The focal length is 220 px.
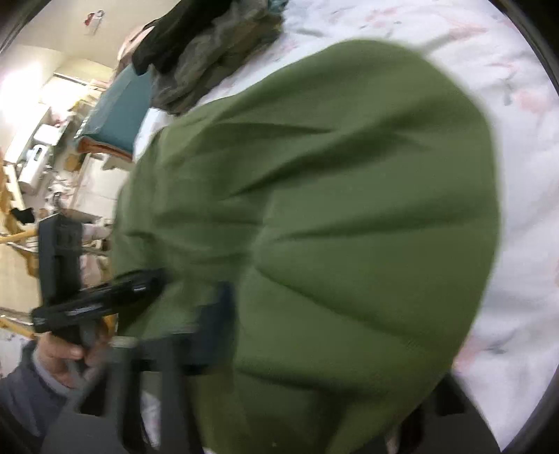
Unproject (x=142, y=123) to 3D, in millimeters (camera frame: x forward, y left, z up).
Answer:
(489, 382, 324)

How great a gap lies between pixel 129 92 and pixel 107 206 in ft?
5.746

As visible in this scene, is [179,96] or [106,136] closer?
[179,96]

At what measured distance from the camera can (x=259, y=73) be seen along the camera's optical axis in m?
0.202

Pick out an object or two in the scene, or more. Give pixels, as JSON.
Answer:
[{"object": "pants", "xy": [332, 227]}]

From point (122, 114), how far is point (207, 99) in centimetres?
39.4

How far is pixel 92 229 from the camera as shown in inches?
44.64

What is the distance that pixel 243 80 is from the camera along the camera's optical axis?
22.1 cm

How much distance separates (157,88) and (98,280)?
1327mm

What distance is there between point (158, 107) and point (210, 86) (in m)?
0.114

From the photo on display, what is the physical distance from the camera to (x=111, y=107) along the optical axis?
0.402 m

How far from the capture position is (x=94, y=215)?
1591 millimetres

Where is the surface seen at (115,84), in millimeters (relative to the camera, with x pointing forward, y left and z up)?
(413, 491, 467)

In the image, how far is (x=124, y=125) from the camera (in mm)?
438

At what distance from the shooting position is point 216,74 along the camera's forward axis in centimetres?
22.9

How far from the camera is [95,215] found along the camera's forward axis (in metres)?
1.593
